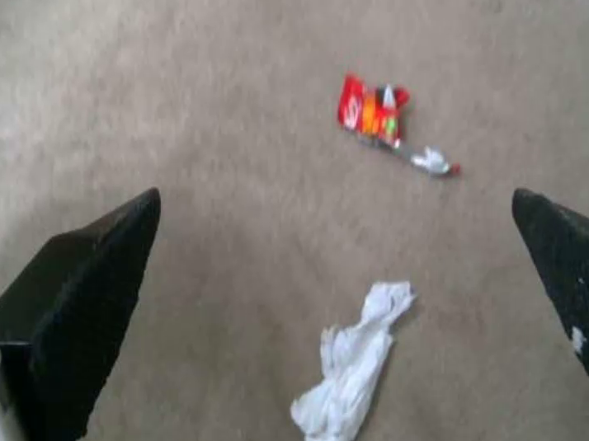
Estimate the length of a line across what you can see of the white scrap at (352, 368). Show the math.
Physical span ≈ 4.1 cm
Edges: (319, 354), (378, 379)
Apparent span = √((378 − 319)² + (379 − 354)²) = 64 px
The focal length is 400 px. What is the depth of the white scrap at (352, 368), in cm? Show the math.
Depth = focal length × physical span / apparent span = 400 × 4.1 / 64 = 25.6 cm
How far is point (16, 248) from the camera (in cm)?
38.2
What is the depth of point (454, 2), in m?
0.38
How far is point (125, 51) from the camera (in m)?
0.47
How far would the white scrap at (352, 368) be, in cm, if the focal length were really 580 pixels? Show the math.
Depth = focal length × physical span / apparent span = 580 × 4.1 / 64 = 37.2 cm
